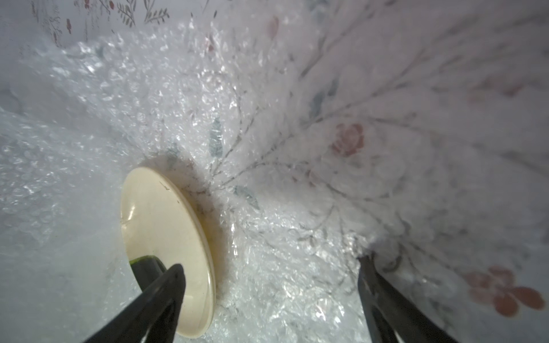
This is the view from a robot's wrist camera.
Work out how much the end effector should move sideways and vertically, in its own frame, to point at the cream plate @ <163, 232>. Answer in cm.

12.0 cm left, then 6.4 cm down.

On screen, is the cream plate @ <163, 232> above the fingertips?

Yes.

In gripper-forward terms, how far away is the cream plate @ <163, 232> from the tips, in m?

0.093 m.

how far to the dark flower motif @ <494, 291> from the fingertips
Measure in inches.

3.4 in.

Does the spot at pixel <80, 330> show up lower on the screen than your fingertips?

Yes.

